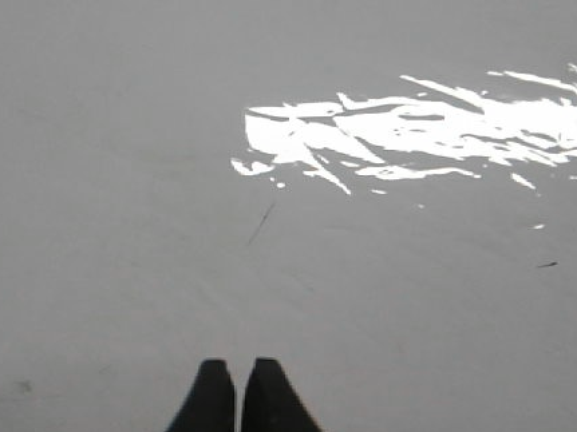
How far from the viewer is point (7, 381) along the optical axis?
183 millimetres

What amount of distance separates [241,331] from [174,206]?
0.045m

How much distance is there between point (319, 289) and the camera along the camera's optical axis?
20.2 cm

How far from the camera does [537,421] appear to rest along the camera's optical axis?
0.193 meters

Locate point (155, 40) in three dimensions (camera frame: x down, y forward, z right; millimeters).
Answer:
(-62, 230, -47)

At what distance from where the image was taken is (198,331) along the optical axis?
194 millimetres

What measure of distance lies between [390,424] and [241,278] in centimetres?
6.0

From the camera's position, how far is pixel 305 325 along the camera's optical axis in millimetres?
197

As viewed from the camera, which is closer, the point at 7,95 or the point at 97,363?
the point at 97,363

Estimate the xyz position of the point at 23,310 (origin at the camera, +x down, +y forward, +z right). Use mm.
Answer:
(28, 191, -78)

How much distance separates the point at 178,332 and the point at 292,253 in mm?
43

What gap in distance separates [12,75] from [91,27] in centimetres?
3.2

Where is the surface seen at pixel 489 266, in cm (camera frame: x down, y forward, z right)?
(1.6, 21.0, 6.2)

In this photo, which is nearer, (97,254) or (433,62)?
(97,254)

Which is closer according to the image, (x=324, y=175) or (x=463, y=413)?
(x=463, y=413)

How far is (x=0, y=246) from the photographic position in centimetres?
19.7

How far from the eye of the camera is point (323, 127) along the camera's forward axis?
226mm

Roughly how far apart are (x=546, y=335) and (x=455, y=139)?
0.070m

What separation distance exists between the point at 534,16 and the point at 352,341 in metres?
0.142

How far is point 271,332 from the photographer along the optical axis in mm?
196

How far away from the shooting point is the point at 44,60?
0.730ft
